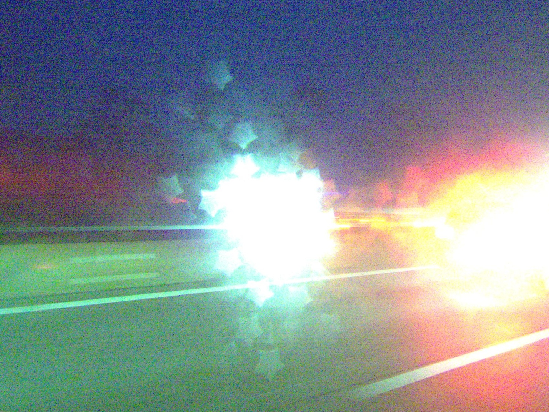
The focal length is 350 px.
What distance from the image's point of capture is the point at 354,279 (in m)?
6.99

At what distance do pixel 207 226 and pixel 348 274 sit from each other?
14.4 ft

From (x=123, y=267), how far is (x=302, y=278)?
3419 mm

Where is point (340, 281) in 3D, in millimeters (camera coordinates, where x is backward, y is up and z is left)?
(-6837, -1418, -1293)

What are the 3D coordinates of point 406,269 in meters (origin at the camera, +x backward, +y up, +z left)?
(-5.45, -0.96, -2.08)

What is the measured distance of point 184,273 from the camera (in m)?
6.87

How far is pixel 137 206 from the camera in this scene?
39.8m

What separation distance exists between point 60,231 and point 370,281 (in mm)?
7182

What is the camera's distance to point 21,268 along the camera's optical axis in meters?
5.78

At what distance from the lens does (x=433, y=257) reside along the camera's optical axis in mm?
5152

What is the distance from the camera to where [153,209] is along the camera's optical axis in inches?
1577

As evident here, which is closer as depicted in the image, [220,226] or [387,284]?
[387,284]

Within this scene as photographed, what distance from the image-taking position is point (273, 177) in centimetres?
2348

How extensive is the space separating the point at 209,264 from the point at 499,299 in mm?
5268

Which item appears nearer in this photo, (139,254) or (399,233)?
(399,233)

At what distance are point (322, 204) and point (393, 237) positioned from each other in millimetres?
18587

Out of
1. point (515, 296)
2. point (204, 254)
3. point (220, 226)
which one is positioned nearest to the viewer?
point (515, 296)

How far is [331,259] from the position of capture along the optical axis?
28.0 feet

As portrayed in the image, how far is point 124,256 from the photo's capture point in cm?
656

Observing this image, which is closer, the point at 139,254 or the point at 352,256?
the point at 139,254

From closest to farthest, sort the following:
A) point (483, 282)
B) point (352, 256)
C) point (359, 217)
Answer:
point (483, 282) → point (352, 256) → point (359, 217)

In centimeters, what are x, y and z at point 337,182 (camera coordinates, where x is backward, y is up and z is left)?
(-2514, 165, -452)

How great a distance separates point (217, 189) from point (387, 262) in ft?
170
